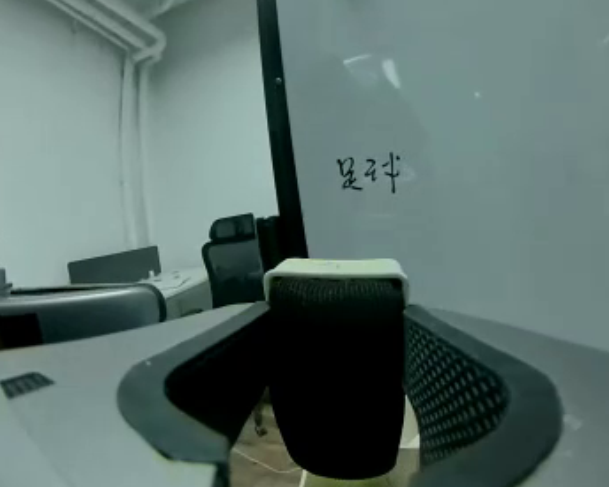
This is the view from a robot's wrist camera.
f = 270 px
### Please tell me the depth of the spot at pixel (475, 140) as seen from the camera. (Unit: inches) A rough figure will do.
about 6 inches

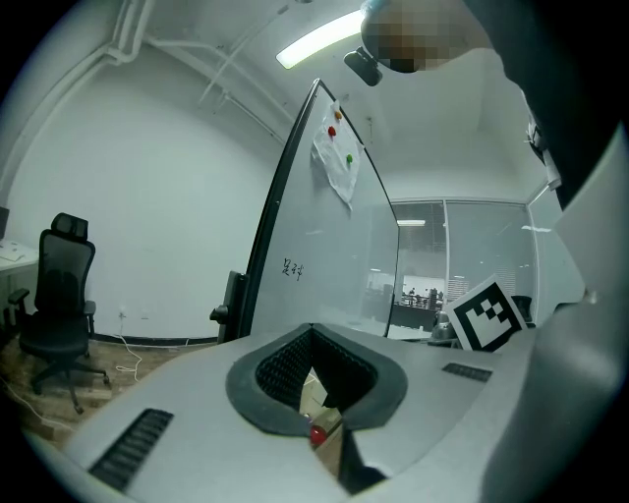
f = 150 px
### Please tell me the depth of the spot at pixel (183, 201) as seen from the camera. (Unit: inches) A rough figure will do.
about 48 inches

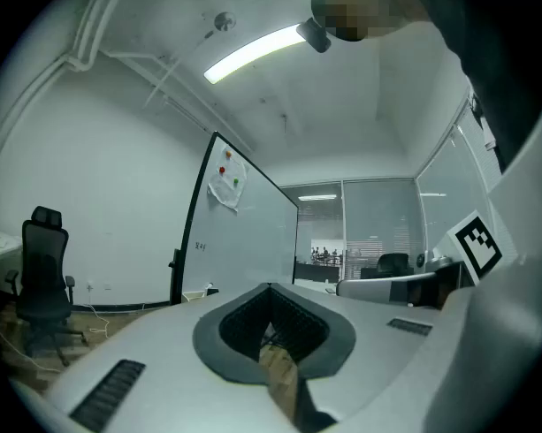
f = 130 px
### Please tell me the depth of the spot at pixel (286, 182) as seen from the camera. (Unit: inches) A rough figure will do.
about 99 inches

